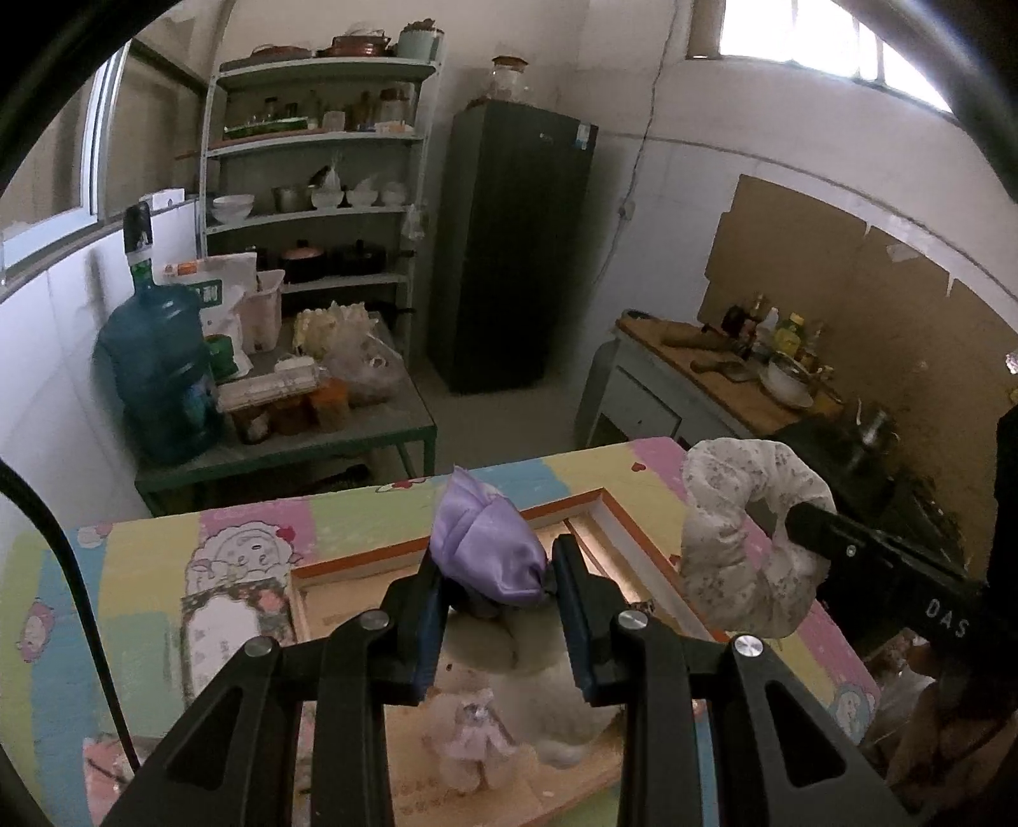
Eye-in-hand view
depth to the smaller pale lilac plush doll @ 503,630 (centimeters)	10.4
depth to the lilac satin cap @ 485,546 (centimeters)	9.9
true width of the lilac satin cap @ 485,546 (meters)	0.035
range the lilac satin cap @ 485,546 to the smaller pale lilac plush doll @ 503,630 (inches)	1.1
